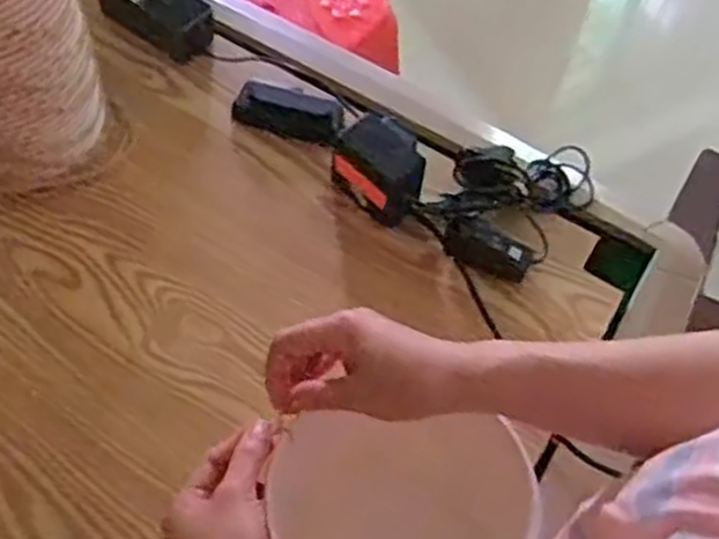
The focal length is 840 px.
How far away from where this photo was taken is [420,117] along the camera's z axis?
2.780 ft

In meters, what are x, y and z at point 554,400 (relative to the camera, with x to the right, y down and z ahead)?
(0.110, 0.073, 0.492)

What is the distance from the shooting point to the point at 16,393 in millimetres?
674

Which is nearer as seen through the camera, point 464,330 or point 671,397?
point 671,397

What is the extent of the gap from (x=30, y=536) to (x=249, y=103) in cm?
42.9

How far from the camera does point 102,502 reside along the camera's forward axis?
637 millimetres

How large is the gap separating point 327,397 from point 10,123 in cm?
36.6

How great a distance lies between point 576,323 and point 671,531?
381 millimetres

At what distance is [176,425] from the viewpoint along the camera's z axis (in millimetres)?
670

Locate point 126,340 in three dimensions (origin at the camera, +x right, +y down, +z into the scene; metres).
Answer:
(-0.194, 0.058, 0.702)

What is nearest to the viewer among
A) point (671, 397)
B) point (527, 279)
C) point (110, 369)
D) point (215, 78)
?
point (671, 397)

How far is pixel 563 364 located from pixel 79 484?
0.377 metres

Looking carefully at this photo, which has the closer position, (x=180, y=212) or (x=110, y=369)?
(x=110, y=369)

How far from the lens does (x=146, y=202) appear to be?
77.4 centimetres

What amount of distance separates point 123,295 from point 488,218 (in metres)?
0.325

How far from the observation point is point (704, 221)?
48.32 inches

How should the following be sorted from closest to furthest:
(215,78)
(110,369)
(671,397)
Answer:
(671,397) < (110,369) < (215,78)

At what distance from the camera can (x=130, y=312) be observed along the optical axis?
71.5cm

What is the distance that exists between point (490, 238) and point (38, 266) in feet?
1.290

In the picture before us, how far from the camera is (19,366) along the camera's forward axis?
68.4 centimetres

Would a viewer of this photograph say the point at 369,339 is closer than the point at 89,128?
Yes

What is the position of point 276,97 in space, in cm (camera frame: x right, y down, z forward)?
(-8.2, -17.1, 81.9)

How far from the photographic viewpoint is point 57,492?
2.094 feet
